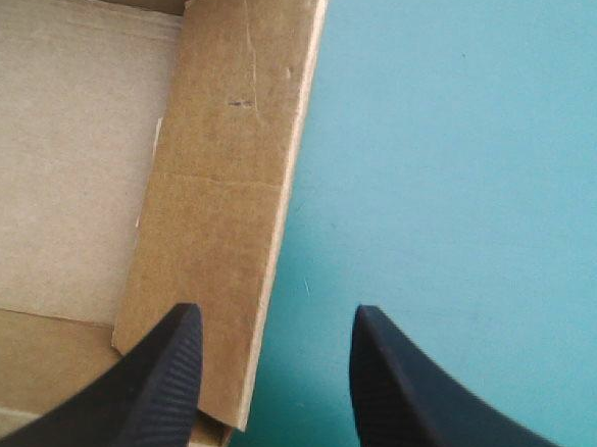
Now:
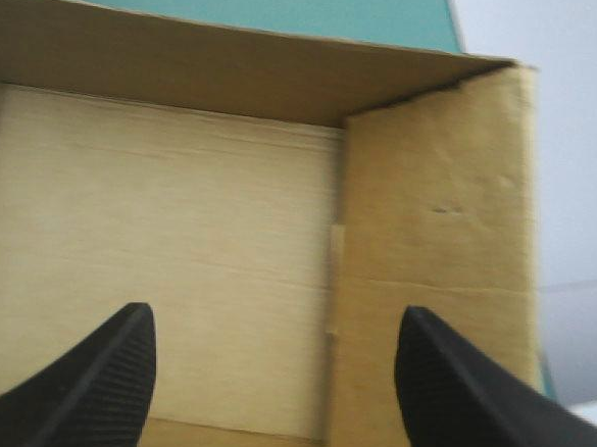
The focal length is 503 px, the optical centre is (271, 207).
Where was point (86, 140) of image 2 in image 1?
out of view
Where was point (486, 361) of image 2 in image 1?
on the gripper
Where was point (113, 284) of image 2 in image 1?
out of view
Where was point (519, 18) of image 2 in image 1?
out of view
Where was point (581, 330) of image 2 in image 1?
out of view
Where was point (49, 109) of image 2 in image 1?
out of view
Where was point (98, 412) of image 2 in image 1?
on the gripper
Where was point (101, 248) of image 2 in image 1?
out of view
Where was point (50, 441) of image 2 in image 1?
on the gripper
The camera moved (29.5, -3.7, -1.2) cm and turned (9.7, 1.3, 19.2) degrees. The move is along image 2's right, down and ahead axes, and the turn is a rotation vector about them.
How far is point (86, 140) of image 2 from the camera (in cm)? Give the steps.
Same point in image 1: out of view, so can't triangulate
Depth: about 31.4 cm
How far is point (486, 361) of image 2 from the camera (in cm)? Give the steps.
Same point in image 1: it moves with the camera, so can't triangulate
Depth: about 9.3 cm
